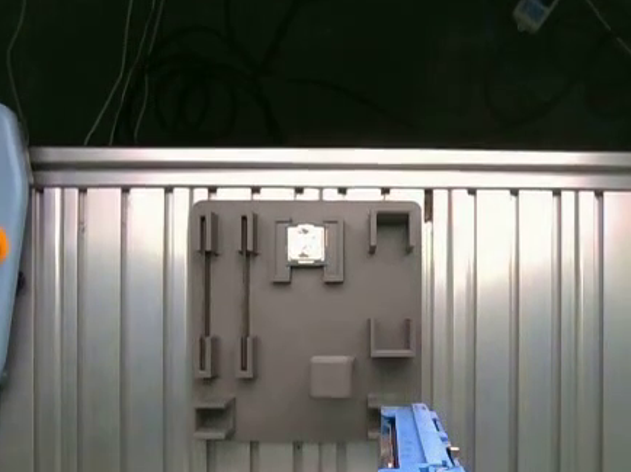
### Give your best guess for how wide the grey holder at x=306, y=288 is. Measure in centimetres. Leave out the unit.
20.4

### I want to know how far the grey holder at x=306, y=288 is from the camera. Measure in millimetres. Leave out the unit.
519

